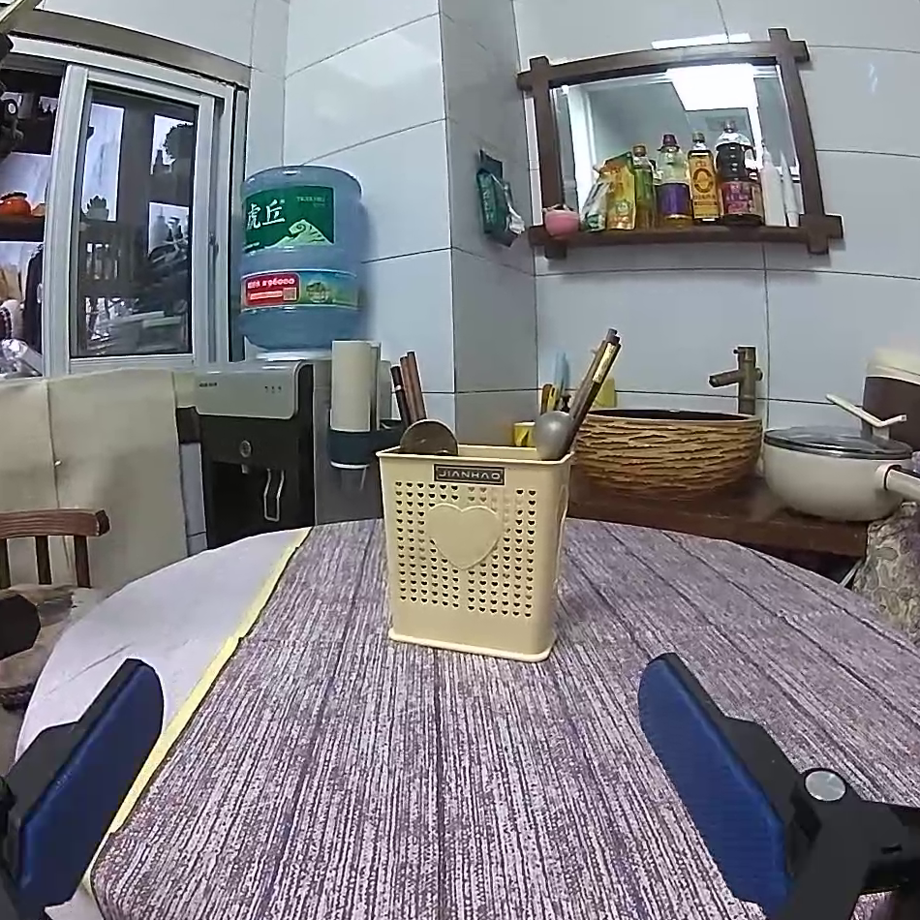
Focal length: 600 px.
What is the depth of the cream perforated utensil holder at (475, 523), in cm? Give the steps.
Actual size ~ 13.4 cm
Opposite edges: (386, 540), (559, 557)
Apparent size = sqrt((559 - 386)**2 + (557 - 540)**2) = 174 px
Depth = focal length * actual size / apparent size = 600 * 13.4 / 174 = 46.2 cm
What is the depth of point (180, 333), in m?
1.269
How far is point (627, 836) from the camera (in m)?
0.239
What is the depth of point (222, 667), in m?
0.427
